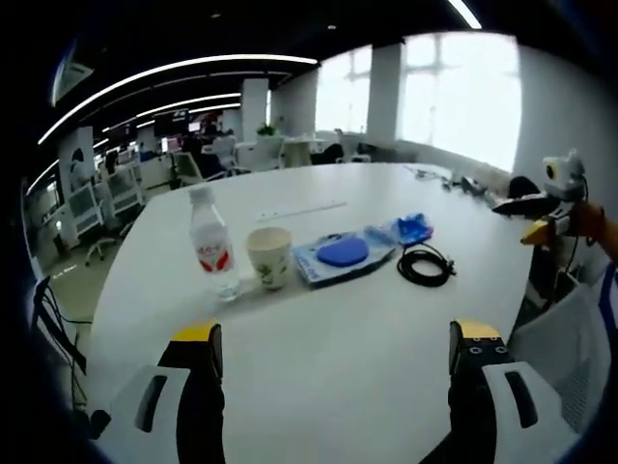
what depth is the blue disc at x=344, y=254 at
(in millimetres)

Around 388 mm.

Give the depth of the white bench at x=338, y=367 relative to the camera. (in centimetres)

It's roughly 20.7 cm from the lens.

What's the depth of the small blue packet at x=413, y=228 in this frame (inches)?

About 19.7 in from the camera.

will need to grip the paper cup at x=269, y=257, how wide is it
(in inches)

Around 2.5 in, I'd say.

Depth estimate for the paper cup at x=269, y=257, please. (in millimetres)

It's 278 mm away.

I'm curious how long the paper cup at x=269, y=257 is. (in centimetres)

About 9.8 cm.

